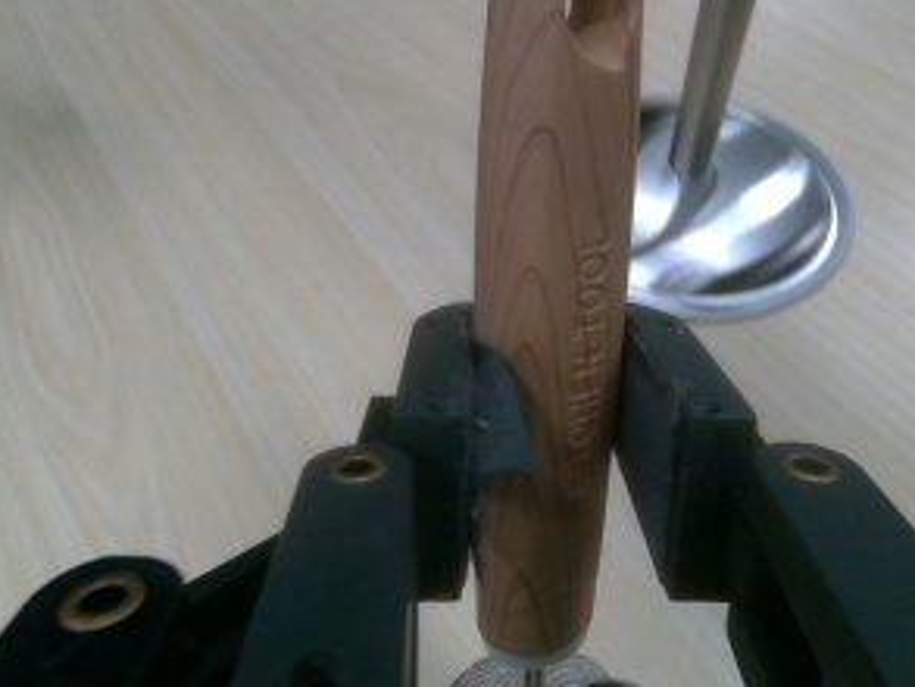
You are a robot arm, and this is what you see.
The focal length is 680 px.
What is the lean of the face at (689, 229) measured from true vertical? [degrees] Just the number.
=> 86
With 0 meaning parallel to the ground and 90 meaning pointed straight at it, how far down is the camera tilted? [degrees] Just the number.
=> 56
